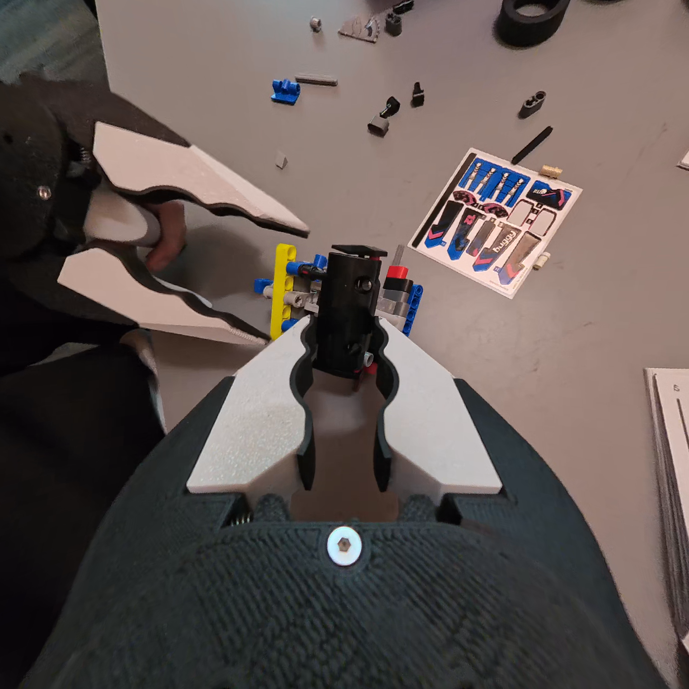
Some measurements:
- So how far away from us is pixel (446, 180) in this picture, in mm? Leave out the unit.
= 209
- So how far away from us is pixel (523, 130) in this picture, in mm? Leave out the unit.
= 201
- So how far away from us is pixel (479, 45) in this picture, in mm? Leave out the unit.
= 218
- So how far away from us is pixel (407, 113) in this picture, in mm? Leave out the unit.
= 224
- So how far away from us is pixel (100, 481) in this picture, in mm? Leave out the unit.
= 219
- So how far away from us is pixel (280, 265) in this picture, in mm? Leave out the unit.
= 150
- From the camera, how far is pixel (507, 22), in mm? Leave out the unit.
= 203
- Estimate the true distance between pixel (100, 481) and pixel (446, 180). Measure in mm. Leave out the unit.
= 341
